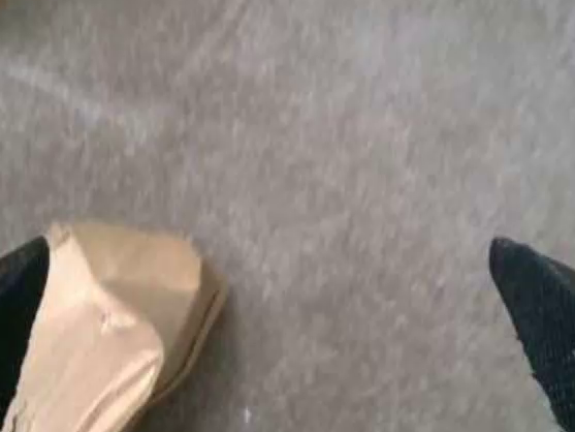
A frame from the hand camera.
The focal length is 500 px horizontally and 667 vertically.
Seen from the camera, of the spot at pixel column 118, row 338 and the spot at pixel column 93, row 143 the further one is the spot at pixel column 93, row 143.
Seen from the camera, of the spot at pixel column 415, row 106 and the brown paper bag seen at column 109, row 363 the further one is the spot at pixel column 415, row 106.
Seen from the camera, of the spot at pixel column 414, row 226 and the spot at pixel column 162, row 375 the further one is the spot at pixel column 414, row 226.
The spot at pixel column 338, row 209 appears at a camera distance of 30 cm.
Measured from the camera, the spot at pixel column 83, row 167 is 31 cm away.
